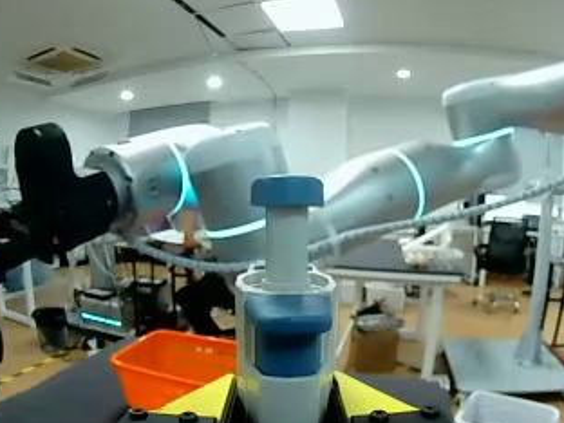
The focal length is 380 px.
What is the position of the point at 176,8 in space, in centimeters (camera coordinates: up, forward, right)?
(170.7, 279.8, -87.2)

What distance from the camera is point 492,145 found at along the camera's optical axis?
1.544ft

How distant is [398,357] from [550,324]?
67.19 inches

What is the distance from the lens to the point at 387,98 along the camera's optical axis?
16.760ft

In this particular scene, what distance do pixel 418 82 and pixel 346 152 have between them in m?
1.383

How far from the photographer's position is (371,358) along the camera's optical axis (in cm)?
219.9

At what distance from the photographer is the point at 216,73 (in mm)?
4367

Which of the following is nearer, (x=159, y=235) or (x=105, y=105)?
(x=159, y=235)

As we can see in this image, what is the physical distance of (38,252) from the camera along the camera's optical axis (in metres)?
0.249

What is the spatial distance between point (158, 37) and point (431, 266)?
322.1 cm

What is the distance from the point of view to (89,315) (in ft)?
8.338

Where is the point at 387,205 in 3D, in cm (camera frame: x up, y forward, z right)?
(0.8, 41.1, 11.6)

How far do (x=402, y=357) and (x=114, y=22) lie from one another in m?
3.570

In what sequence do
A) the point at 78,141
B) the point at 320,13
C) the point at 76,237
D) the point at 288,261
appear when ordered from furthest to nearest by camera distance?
the point at 78,141 → the point at 320,13 → the point at 76,237 → the point at 288,261

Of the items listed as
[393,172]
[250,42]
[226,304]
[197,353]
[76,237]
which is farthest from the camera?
[250,42]

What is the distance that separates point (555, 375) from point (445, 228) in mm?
1165

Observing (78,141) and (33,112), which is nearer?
(33,112)

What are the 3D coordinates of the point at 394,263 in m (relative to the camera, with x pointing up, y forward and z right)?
(-0.259, 1.886, 0.576)

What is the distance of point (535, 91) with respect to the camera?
1.293ft

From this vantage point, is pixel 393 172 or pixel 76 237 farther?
pixel 393 172

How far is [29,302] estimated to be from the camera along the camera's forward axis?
255.1 cm

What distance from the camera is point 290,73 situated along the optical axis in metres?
4.422

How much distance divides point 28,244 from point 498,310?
13.385 ft
